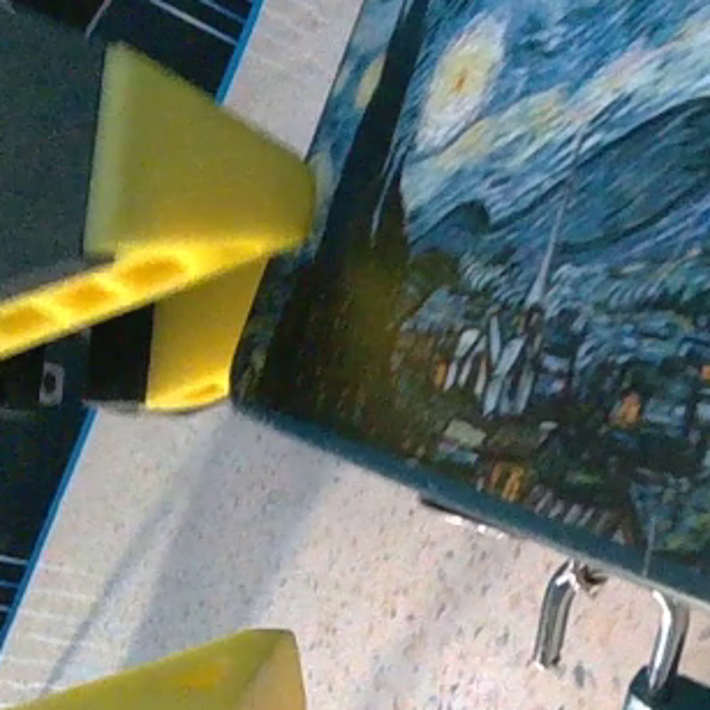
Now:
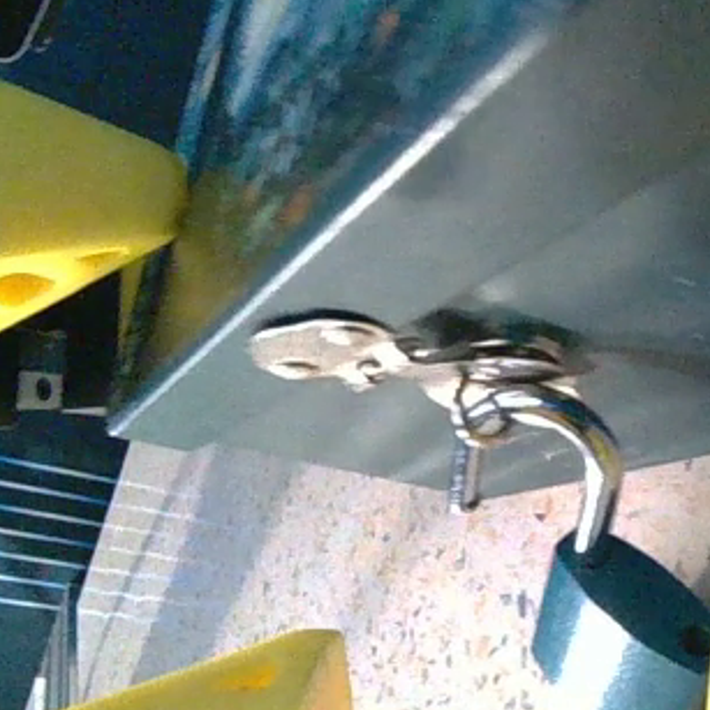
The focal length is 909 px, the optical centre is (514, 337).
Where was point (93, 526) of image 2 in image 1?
[0, 609]
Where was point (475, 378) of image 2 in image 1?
moved
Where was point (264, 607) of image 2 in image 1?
hidden
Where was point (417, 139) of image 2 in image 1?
moved
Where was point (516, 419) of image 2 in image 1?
moved
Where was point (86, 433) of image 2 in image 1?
out of view
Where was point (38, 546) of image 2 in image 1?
out of view
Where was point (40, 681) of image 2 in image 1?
out of view
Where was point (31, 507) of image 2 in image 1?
out of view
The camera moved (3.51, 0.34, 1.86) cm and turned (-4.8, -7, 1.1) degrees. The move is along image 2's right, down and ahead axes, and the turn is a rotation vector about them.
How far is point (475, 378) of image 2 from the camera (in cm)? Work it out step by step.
Match in image 1: it moved, so can't triangulate
Depth by eye: about 9.7 cm
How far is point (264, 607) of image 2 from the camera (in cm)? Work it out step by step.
Match in image 1: hidden, so can't triangulate
Depth by eye: about 29.0 cm
